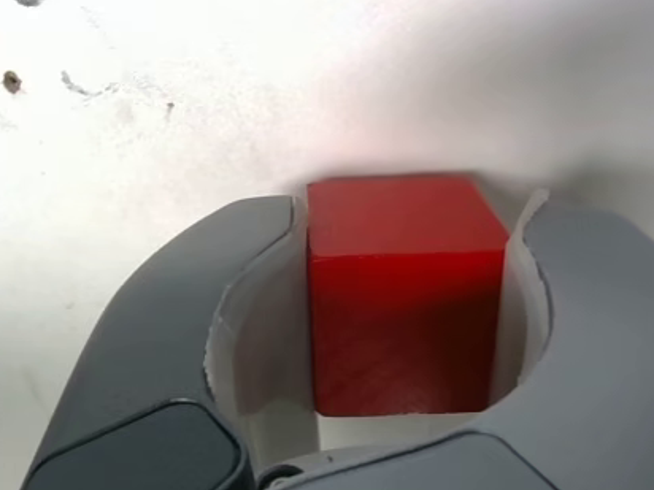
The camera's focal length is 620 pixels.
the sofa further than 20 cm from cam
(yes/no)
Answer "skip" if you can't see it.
skip

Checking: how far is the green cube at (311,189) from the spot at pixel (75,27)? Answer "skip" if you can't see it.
skip

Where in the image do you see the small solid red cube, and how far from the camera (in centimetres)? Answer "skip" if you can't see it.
(403,295), 12 cm

